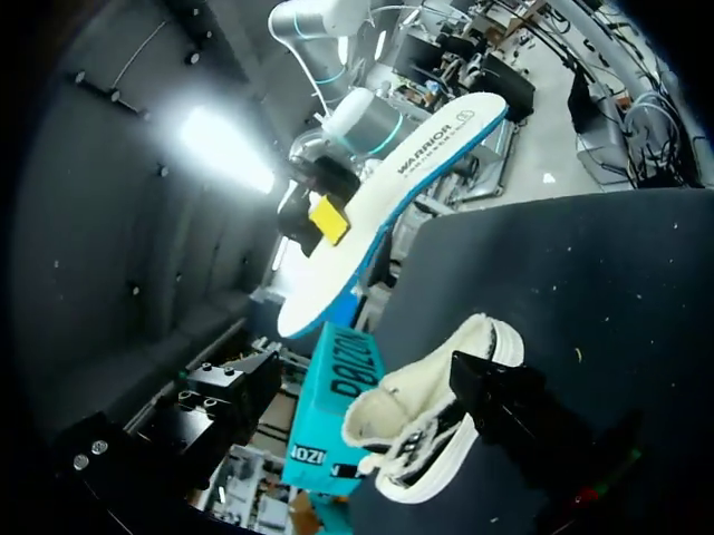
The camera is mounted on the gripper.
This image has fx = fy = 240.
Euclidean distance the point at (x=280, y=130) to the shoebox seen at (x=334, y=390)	4226mm
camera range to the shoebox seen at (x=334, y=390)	379mm
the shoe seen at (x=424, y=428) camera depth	163mm
